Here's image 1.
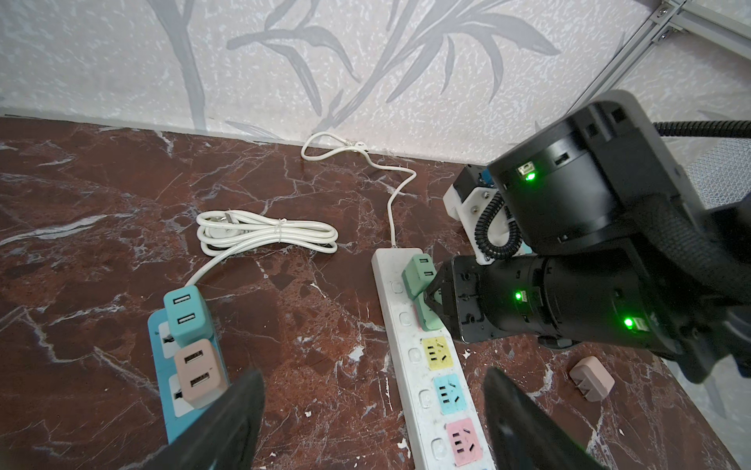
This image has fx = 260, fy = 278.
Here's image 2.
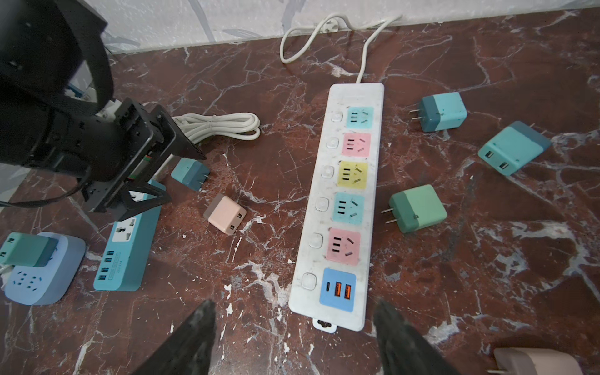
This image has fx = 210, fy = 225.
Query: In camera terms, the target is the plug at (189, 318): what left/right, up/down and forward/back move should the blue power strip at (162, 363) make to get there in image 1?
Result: 3.4 cm right, 4.2 cm up and 1.4 cm back.
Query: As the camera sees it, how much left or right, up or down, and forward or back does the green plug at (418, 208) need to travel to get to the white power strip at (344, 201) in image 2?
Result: 7.8 cm left, 0.6 cm up and 2.0 cm forward.
